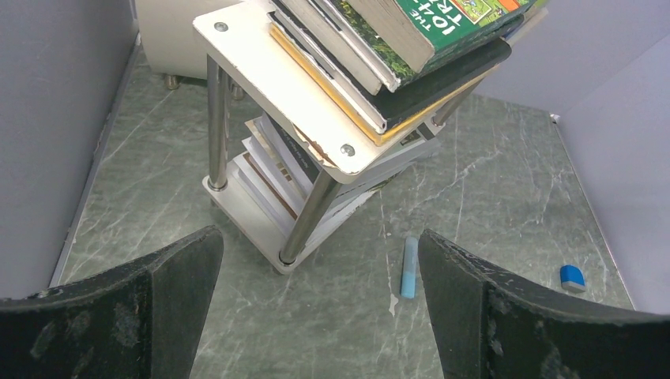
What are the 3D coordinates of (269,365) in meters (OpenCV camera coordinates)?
(-0.095, 0.255, 0.496)

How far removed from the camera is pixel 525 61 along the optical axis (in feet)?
2.861

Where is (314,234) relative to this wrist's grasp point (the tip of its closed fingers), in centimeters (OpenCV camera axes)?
(-2.3, 4.8, 37.4)

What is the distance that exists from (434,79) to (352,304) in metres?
0.405

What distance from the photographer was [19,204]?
0.399 meters

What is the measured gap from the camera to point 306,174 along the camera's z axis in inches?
15.81

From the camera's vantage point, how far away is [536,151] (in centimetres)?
92.1

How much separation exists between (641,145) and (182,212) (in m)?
1.051

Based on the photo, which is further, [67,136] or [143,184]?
[143,184]

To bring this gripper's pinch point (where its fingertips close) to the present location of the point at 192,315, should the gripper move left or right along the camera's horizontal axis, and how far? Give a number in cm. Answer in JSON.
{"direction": "left", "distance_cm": 4.3}

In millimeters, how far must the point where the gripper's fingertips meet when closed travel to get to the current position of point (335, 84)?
168

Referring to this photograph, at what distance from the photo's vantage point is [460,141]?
0.848 meters

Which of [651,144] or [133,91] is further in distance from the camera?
[651,144]

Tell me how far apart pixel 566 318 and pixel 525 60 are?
99.8 cm

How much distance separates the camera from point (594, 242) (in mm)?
823

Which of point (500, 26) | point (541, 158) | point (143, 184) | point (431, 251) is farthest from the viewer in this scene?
point (541, 158)

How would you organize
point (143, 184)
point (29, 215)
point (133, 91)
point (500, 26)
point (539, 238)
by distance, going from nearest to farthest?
point (500, 26)
point (29, 215)
point (143, 184)
point (133, 91)
point (539, 238)

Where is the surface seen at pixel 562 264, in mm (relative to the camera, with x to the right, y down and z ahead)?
(512, 163, 759)

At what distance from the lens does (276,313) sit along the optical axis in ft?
1.746

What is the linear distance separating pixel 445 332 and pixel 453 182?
707mm

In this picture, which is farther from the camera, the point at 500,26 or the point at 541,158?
the point at 541,158

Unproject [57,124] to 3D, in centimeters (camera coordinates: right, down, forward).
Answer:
(-37.7, -9.1, 45.9)

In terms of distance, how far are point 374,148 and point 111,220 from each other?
17.97 inches

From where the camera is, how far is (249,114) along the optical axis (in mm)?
695

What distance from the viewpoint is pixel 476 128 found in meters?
0.893

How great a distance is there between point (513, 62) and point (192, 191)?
0.835 metres

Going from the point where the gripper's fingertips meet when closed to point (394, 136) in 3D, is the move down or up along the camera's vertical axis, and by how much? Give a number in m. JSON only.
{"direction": "up", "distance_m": 0.065}
